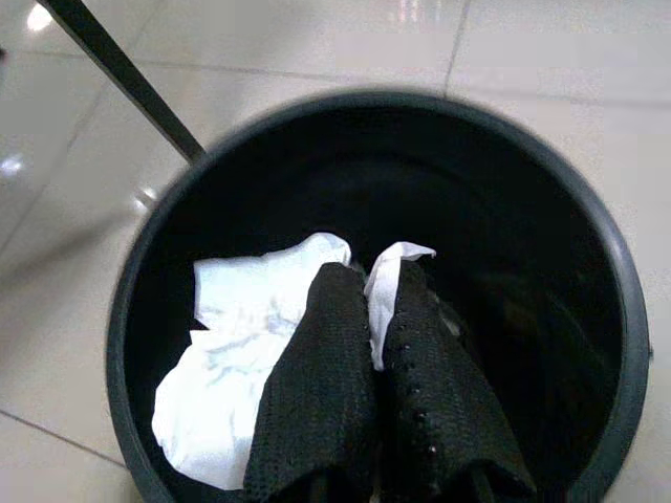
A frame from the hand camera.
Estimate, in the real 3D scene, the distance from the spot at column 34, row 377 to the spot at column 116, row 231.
19.0 centimetres
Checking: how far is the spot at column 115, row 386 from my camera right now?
20.1 centimetres
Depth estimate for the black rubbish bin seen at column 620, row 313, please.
16.6 centimetres
